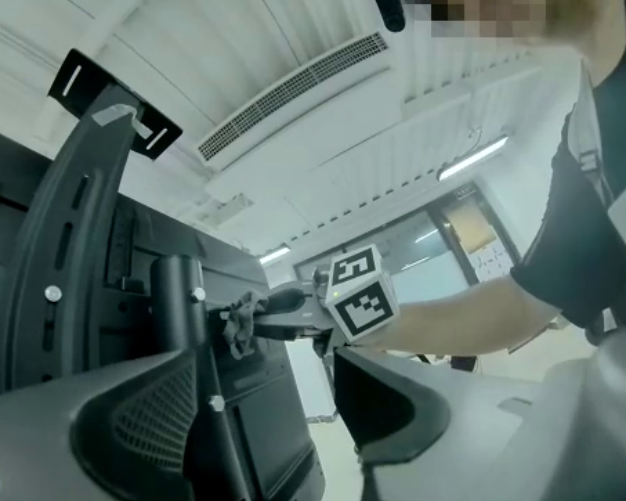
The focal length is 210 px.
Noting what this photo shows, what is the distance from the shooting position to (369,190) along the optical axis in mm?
3076

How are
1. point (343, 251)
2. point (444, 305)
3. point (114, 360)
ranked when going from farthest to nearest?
1. point (343, 251)
2. point (444, 305)
3. point (114, 360)

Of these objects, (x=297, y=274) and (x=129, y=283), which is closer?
(x=129, y=283)

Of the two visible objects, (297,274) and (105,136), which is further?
(297,274)

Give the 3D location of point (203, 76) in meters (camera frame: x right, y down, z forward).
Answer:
(-0.627, -1.110, 0.963)

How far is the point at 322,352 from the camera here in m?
0.262

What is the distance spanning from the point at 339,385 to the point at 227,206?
2.380 meters

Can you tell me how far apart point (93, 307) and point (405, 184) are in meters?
3.751

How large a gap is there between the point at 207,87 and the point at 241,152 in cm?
50.3

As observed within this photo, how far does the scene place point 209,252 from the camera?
0.439 metres

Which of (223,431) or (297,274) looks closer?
(223,431)

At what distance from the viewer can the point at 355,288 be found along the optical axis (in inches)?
8.37

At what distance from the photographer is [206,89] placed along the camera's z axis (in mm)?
1044

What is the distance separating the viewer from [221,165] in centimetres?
135.5

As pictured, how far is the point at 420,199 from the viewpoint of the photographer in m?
3.411

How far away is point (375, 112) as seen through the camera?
4.564 feet

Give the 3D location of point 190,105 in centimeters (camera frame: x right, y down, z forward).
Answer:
(-78.8, -100.3, 108.5)

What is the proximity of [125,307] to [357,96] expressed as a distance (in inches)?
62.90

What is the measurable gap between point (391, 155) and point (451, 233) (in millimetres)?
1777

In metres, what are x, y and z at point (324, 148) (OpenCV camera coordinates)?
(0.106, -0.791, 1.558)

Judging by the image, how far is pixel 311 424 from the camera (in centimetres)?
281.7

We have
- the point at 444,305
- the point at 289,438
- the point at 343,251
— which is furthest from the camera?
the point at 343,251

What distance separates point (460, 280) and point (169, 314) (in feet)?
12.794
